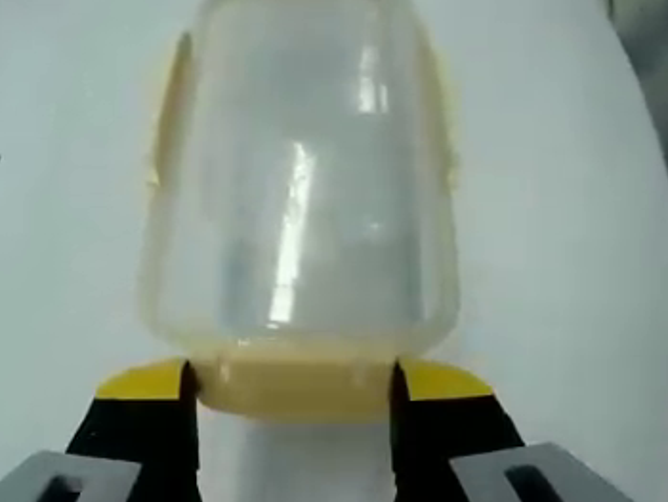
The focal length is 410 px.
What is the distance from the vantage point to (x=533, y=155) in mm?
245

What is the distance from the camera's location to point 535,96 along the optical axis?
25.7 centimetres

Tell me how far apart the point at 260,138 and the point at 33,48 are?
35.1 cm

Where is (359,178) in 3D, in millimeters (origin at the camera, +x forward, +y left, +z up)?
(214, -14, 38)

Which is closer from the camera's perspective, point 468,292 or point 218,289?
point 218,289

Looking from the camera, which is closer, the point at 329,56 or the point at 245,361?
the point at 245,361

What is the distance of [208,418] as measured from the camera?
21.8 centimetres

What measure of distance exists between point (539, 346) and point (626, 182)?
13.6 cm

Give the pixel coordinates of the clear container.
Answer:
[302, 174]

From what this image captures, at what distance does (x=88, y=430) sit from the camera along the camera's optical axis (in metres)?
0.07

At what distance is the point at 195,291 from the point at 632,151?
31.5 centimetres

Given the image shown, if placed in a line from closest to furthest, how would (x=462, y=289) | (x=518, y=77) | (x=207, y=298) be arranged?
(x=207, y=298) → (x=462, y=289) → (x=518, y=77)

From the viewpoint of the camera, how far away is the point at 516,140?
0.25 metres

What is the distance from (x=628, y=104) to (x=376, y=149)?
0.23 m

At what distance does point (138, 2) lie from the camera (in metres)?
0.32

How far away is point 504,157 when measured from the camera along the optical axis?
247 millimetres

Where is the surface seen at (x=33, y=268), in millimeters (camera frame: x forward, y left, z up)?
(251, 228, -25)

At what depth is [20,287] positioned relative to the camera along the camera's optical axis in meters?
0.25
